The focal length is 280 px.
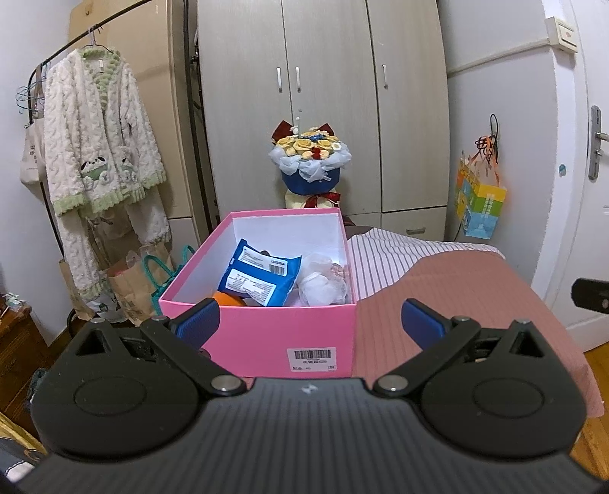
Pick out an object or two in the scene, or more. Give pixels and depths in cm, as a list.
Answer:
- pink box (263, 338): 27.0 cm

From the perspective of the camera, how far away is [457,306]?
1.277 feet

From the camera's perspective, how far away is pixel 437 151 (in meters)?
1.158

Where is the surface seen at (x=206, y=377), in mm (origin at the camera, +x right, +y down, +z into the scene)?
(-25, 36, 61)

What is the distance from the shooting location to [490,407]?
4.4cm

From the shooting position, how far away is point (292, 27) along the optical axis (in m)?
0.921

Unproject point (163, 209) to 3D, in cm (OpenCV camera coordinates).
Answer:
(-71.6, -12.5, 128.7)

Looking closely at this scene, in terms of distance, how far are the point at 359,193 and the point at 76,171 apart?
112.3cm

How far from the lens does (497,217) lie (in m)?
0.800

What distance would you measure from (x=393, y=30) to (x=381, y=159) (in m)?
0.591

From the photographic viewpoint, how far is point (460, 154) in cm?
110.7

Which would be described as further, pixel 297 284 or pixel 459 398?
pixel 297 284

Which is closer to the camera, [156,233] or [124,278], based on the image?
[124,278]

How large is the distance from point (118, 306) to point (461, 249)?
4.514ft

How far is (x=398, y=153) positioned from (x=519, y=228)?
0.612 m

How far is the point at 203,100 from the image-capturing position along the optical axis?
1.008m

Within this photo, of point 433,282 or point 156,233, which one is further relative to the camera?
point 156,233

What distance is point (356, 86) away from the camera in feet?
3.396
